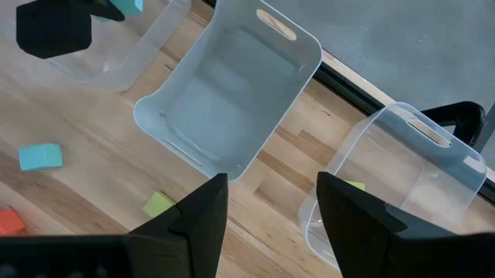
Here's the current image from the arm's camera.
Gripper-to-lime green block at (158, 204) alignment offset, please. Left: 5.4 inches; down: 5.6 inches
How much lateral travel brings the tool tip in line with the light blue block at (40, 157)? Left: 11.0 inches
